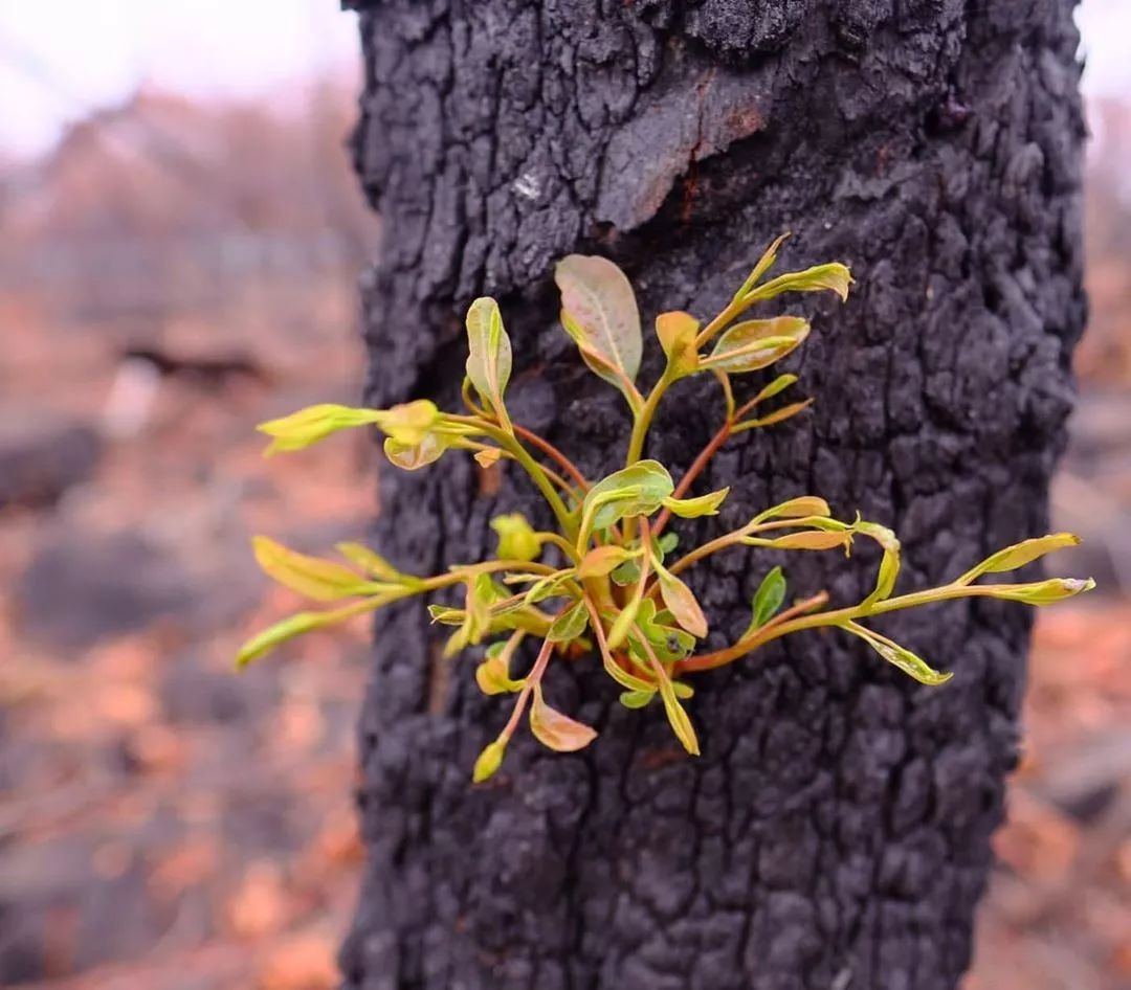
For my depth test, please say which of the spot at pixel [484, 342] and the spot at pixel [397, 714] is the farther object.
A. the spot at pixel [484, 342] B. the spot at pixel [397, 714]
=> B.
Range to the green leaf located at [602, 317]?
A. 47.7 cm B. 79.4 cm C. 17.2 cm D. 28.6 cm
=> D.
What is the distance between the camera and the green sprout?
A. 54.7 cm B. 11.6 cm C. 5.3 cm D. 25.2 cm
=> D.
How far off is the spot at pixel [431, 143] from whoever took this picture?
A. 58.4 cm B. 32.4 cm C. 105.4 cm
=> B.
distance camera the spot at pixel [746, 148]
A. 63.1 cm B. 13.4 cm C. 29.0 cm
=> C.
